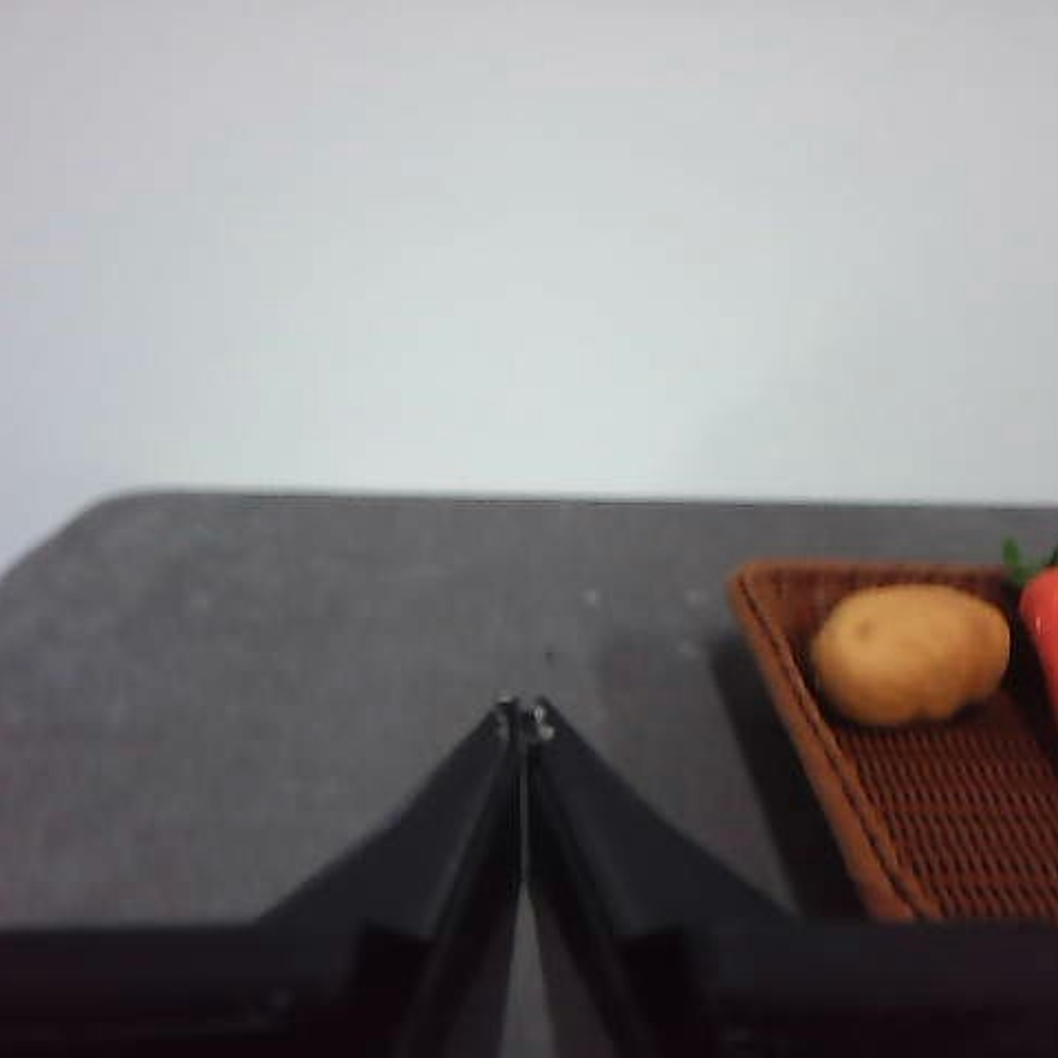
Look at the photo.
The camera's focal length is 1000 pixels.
Q1. To set a cup down right next to the potato, which side of the image should it go on, right or left?
A1. right

Q2. On which side should I place a label so it sits over the potato, right or left?
A2. right

Q3. Going by the picture, should the wicker basket at (959, 821) be shifted right or left to make it more off-centre?
A3. right

